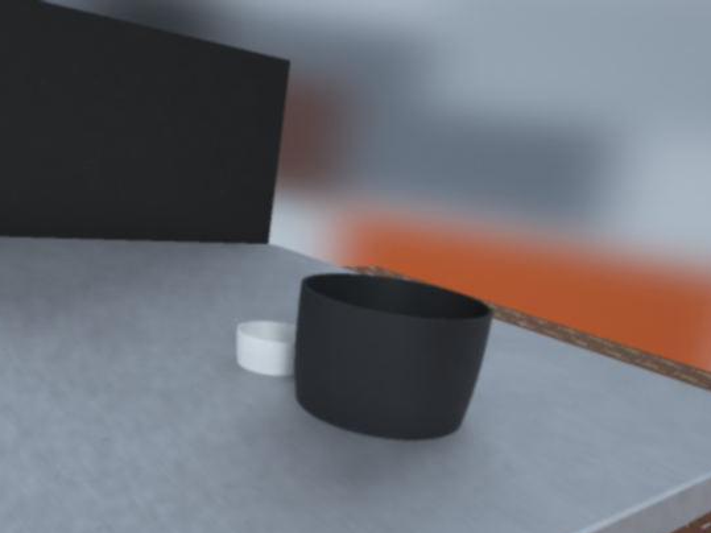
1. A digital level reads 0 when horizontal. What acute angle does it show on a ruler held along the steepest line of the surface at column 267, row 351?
84°
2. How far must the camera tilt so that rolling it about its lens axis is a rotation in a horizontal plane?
81°
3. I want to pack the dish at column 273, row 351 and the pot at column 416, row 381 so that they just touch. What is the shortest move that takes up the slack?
0.7 cm
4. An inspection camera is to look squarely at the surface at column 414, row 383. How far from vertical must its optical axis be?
86°
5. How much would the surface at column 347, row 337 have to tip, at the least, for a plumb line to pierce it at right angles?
89°
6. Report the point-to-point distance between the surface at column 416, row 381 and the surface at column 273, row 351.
11.8 cm
